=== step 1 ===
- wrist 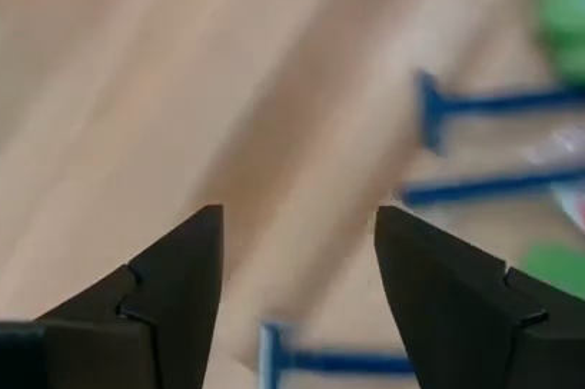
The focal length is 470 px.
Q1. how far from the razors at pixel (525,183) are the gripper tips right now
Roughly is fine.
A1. 173 mm

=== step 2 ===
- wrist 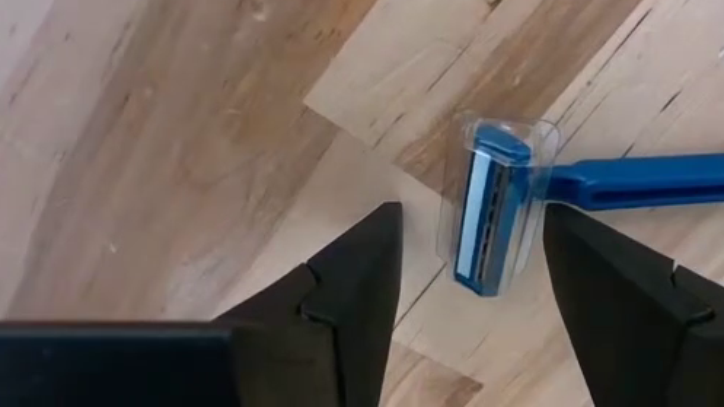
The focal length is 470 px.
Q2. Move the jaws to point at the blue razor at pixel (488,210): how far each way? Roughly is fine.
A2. right by 2 mm, up by 11 mm

